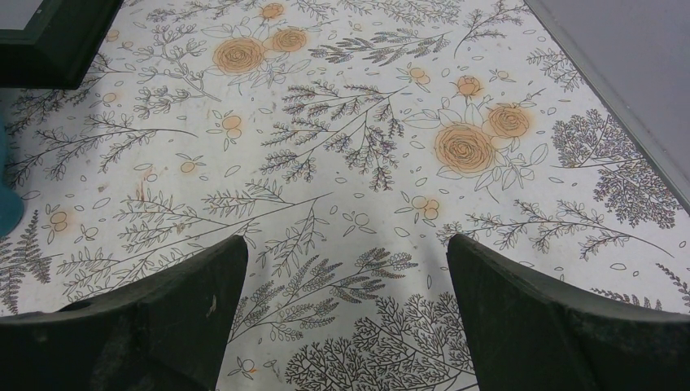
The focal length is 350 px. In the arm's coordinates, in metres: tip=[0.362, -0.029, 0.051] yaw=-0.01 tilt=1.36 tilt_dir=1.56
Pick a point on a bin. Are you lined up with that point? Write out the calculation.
Bin: at (7, 204)
Going straight down, the gripper lands at: (347, 275)
Offset right in the image ≈ -0.196 m
Offset up in the image ≈ 0.038 m
Image right, in the arm's axes = (cos(yaw), sin(yaw)) = (cos(-0.01), sin(-0.01)) = (1.000, -0.010)
Image up, in the arm's axes = (-sin(yaw), cos(yaw)) = (0.010, 1.000)
Move = offset right * image right + offset up * image up = -0.196 * (1.000, -0.010) + 0.038 * (0.010, 1.000) = (-0.196, 0.040) m
New position = tip + move = (0.362, -0.029) + (-0.196, 0.040) = (0.166, 0.011) m
Length of the move = sqrt((-0.196)^2 + 0.040^2) = 0.200 m
Lined up (within 0.02 m)? 0.200 >= 0.02, so no
